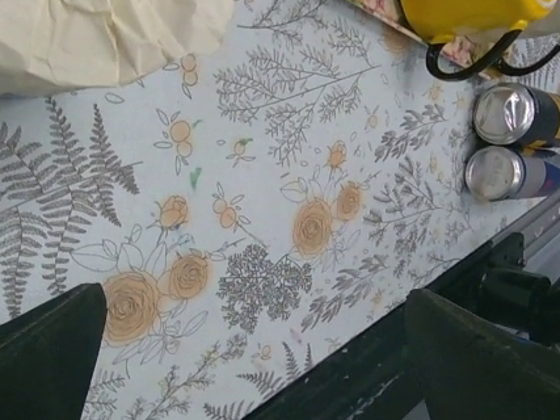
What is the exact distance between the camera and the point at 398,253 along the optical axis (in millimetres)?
447

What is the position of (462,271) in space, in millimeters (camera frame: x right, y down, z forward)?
(188, 63, 536)

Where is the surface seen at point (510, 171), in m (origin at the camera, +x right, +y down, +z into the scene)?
(0.209, -0.035, 0.476)

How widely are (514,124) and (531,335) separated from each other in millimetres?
204

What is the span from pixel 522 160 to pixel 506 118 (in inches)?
1.65

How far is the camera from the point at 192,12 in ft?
0.443

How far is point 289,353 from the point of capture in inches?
14.41

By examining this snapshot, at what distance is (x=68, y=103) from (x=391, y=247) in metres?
0.292

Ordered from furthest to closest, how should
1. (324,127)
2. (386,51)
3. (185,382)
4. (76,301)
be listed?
1. (386,51)
2. (324,127)
3. (185,382)
4. (76,301)

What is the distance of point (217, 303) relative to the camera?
1.026 feet

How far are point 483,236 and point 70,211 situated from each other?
0.454 meters

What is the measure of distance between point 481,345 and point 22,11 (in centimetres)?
12.1

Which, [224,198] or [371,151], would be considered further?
[371,151]

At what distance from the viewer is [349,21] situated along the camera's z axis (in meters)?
0.361

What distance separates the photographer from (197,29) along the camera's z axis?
0.447ft

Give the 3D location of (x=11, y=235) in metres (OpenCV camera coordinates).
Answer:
(-0.120, 0.011, 0.223)

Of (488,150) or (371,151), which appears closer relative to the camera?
(371,151)

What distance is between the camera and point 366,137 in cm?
39.3

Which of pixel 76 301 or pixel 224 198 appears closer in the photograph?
pixel 76 301

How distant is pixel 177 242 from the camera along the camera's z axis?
0.941 ft

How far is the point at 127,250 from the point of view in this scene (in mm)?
265

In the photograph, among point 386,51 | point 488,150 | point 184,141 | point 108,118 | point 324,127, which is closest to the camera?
point 108,118

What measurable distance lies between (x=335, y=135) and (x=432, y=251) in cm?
18.3
